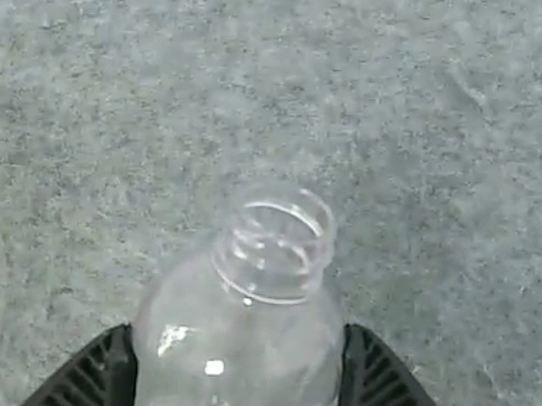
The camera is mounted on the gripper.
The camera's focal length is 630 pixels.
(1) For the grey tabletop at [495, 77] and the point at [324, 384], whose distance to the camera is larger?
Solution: grey tabletop at [495, 77]
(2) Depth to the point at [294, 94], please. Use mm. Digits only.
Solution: 287
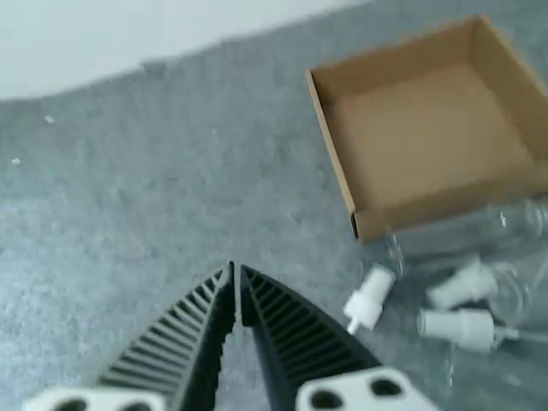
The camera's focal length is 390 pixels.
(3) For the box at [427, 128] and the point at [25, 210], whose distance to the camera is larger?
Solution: point at [25, 210]
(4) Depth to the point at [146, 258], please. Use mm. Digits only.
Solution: 354
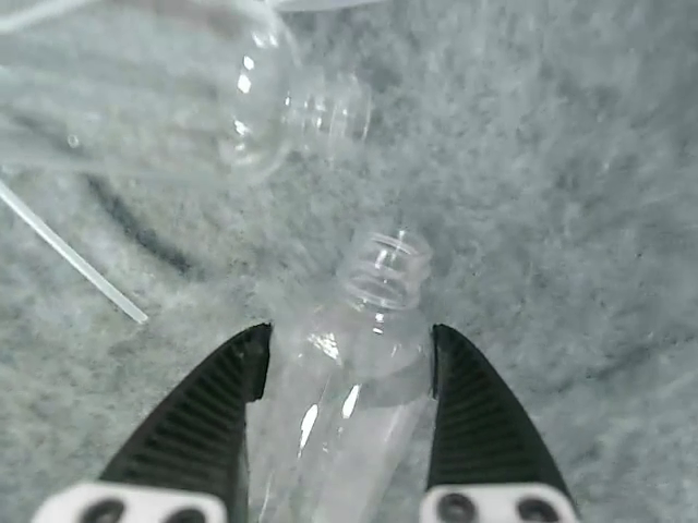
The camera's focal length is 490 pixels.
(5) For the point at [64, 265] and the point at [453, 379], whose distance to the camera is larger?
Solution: point at [64, 265]
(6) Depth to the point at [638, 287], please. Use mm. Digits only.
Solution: 147
